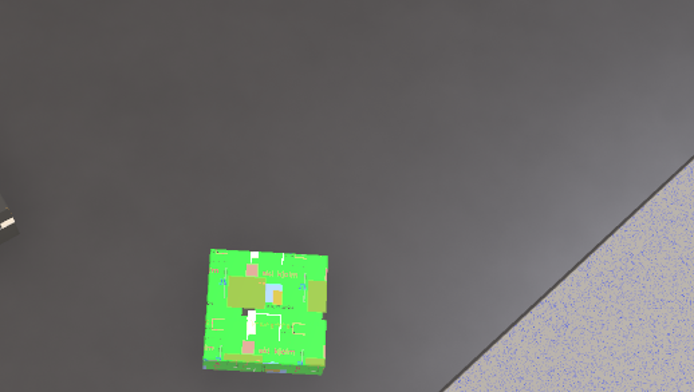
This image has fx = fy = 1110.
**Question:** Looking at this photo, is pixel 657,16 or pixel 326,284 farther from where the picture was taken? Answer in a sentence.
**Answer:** Pixel 657,16 lies farther out.

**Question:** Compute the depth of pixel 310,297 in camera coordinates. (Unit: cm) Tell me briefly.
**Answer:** Roughly 75.1 cm.

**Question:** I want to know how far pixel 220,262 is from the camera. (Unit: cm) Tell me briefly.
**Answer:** 75.2 cm or so.

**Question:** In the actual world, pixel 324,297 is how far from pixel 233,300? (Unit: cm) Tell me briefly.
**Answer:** Estimated: 6.2 cm.

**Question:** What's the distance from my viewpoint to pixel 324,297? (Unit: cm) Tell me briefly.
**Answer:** Around 75.2 cm.

